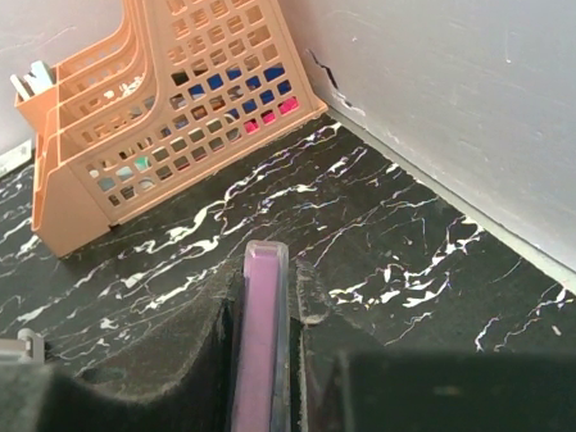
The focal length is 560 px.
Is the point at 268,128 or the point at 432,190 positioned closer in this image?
the point at 432,190

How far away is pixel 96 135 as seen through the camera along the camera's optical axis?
2.005 ft

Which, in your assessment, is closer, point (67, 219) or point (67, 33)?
point (67, 219)

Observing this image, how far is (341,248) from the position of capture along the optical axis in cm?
44.5

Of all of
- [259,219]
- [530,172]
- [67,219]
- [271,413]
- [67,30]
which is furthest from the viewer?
[67,30]

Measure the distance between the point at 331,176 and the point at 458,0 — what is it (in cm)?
21.4

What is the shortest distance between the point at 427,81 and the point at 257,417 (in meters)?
0.368

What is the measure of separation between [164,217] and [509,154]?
0.341m

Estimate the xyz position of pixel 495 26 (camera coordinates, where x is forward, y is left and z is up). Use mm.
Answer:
(318, -121, 110)

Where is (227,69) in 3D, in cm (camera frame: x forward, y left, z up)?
(54.6, 5.9, 14.4)

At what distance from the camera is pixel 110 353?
453mm

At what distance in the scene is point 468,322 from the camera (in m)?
0.354

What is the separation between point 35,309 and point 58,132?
0.615 ft

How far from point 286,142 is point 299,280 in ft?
1.549

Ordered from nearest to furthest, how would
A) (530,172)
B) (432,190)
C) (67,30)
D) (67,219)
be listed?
(530,172), (432,190), (67,219), (67,30)

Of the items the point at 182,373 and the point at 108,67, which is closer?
the point at 182,373

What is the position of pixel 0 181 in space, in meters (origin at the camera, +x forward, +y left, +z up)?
(0.788, 0.407, 0.049)

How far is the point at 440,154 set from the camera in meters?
0.452

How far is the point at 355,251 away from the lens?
0.436 meters

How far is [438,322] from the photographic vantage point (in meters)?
0.362

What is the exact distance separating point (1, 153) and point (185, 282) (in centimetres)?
53.8

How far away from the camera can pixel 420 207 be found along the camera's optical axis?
445mm

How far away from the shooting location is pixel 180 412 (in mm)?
59
